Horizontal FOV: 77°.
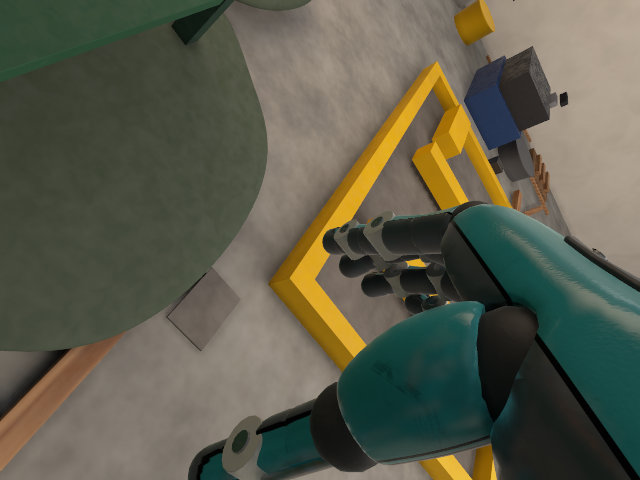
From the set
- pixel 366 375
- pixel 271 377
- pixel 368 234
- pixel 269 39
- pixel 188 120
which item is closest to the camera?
pixel 366 375

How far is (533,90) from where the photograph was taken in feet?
11.423

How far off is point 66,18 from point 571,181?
6.054m

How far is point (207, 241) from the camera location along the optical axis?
3.941 ft

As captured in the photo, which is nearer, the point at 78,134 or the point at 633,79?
the point at 78,134

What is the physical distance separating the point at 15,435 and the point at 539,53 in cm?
562.5

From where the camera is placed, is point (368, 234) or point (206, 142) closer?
point (368, 234)

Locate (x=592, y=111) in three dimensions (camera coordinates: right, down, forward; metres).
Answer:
(3.278, -1.546, 4.809)

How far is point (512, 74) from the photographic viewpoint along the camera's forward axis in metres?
3.611

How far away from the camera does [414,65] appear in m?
3.054

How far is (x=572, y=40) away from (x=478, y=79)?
1.468 meters

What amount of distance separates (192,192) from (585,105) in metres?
5.283

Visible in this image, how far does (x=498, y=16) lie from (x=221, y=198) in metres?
4.772

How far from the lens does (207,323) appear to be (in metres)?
1.236

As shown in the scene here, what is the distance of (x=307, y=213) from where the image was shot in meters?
1.722

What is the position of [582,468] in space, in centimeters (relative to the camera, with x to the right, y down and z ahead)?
(2.6, 2.3, 4.0)

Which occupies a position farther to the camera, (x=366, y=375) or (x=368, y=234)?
(x=368, y=234)

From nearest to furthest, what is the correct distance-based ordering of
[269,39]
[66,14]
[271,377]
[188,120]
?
1. [66,14]
2. [188,120]
3. [271,377]
4. [269,39]

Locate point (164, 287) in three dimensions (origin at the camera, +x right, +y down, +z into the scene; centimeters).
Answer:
(-41.6, 12.7, 107.0)

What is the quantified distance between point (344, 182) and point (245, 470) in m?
1.886

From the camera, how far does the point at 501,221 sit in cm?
7.3

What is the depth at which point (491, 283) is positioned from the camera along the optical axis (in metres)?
0.063

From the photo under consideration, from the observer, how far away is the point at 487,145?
388.6 cm
